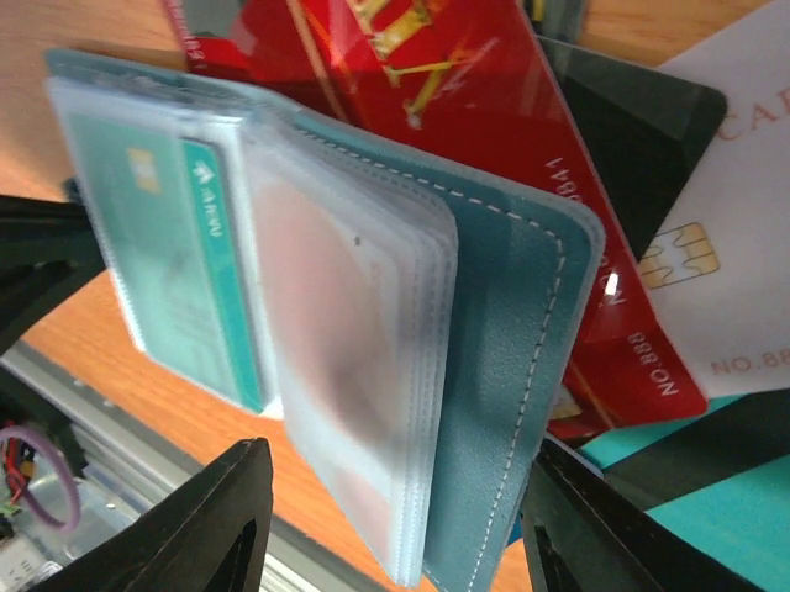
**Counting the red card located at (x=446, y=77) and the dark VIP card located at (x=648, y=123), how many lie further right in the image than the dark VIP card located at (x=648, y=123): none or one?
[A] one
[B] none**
B

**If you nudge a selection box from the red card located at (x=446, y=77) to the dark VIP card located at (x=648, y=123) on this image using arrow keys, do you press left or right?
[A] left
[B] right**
B

